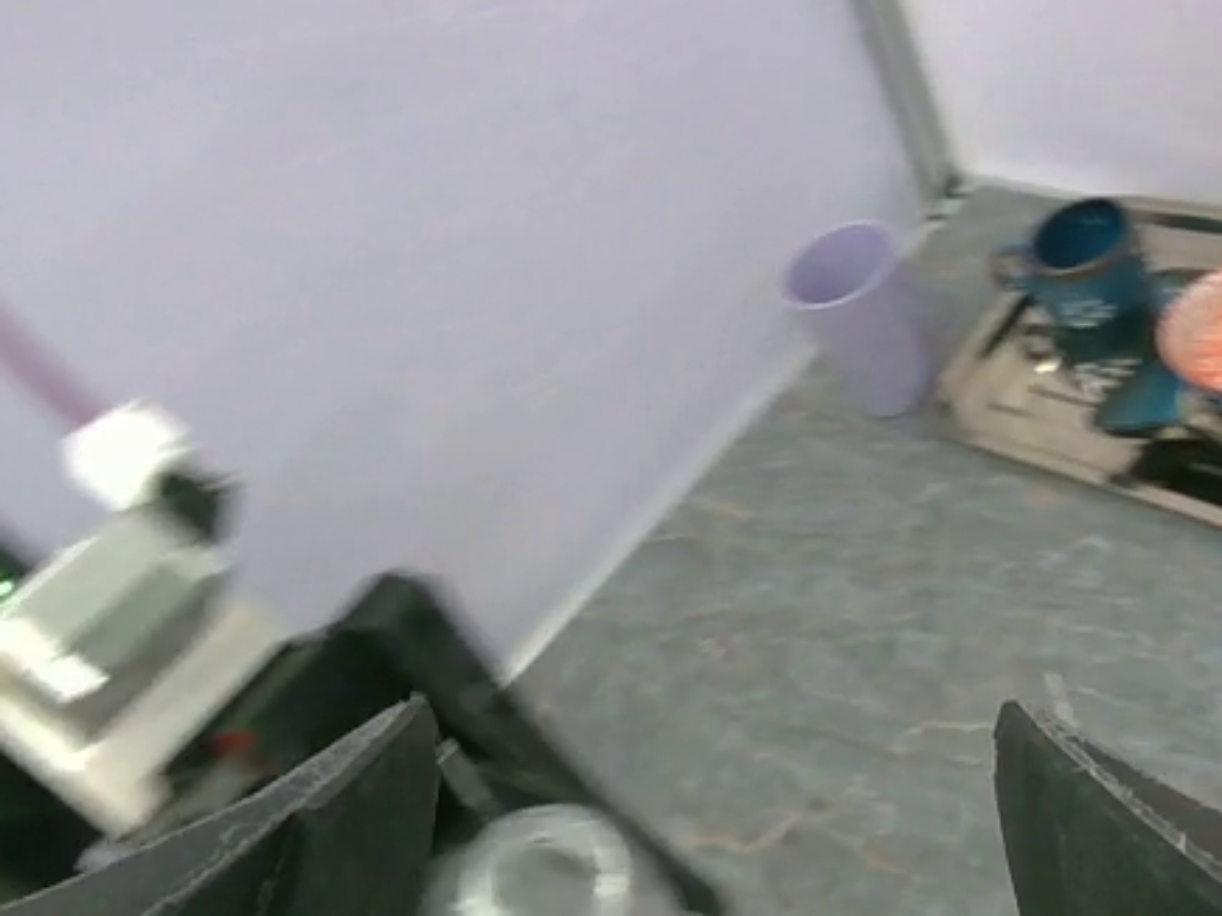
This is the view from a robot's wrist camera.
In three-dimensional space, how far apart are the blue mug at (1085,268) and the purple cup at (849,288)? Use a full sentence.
The 3D distance between the blue mug at (1085,268) and the purple cup at (849,288) comes to 16.4cm.

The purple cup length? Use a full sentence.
Judging from the image, the purple cup is about 14.1cm long.

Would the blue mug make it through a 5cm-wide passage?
No

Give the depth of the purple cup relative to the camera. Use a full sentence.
The image puts the purple cup at a depth of 79.7cm.

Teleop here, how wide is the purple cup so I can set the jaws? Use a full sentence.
The purple cup is roughly 7.4cm across.

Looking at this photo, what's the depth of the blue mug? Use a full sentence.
The camera is separated from the blue mug by 74.9cm.

